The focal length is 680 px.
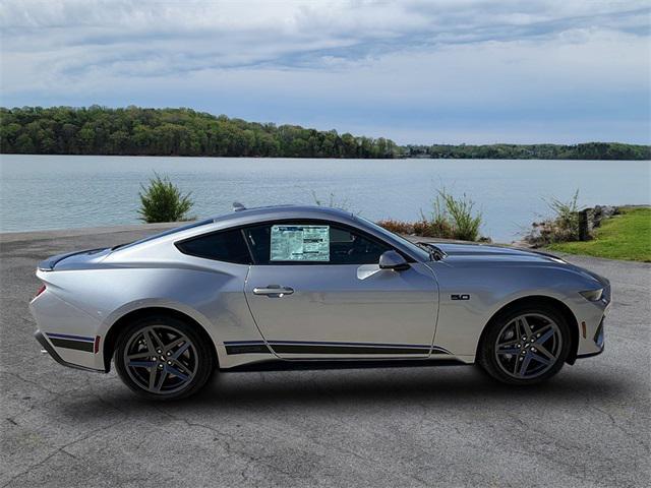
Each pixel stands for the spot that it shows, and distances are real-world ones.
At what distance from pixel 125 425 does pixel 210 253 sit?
1379 millimetres

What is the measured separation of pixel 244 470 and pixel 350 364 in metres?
1.44

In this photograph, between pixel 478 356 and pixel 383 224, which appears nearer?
pixel 478 356

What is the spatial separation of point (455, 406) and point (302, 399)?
46.1 inches

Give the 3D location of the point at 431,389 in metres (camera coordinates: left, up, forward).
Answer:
(-0.86, -1.19, 5.54)

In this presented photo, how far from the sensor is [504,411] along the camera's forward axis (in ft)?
16.4

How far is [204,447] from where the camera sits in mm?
4352

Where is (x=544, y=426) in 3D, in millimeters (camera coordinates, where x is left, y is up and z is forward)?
(-1515, -1262, 4711)

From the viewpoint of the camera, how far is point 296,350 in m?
5.14

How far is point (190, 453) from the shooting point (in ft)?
14.0

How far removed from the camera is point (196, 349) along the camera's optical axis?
5090 mm

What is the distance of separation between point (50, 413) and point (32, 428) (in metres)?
0.31

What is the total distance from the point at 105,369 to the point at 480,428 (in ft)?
9.13

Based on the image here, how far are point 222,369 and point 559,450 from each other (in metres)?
2.45

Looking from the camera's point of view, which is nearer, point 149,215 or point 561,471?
point 561,471

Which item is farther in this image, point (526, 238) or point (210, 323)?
point (526, 238)

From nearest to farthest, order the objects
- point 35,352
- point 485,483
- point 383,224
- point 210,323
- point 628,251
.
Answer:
point 485,483 < point 210,323 < point 35,352 < point 628,251 < point 383,224

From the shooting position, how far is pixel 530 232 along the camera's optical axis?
2141 cm

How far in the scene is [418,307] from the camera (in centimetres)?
516

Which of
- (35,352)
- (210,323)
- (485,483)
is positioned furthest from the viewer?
(35,352)

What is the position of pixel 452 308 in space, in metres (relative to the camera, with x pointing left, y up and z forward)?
(-0.97, -0.49, 5.20)

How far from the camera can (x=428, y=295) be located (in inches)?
204

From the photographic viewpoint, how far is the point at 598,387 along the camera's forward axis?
5594mm
